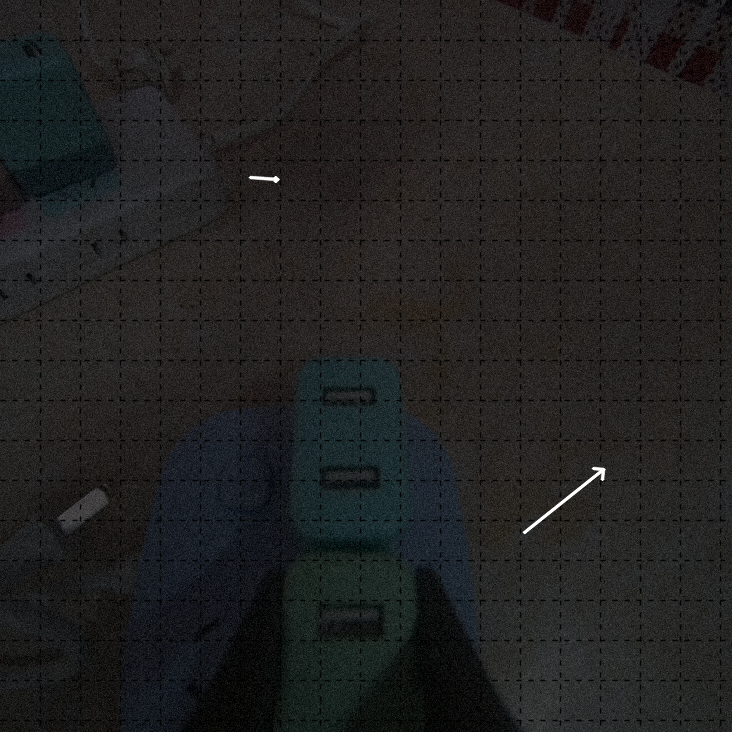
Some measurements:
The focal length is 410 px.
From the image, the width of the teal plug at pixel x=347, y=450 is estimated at 0.024 m.
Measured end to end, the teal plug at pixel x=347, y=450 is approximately 0.039 m.
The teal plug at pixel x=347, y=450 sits 0.087 m from the camera.
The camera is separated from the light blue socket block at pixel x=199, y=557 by 0.118 m.
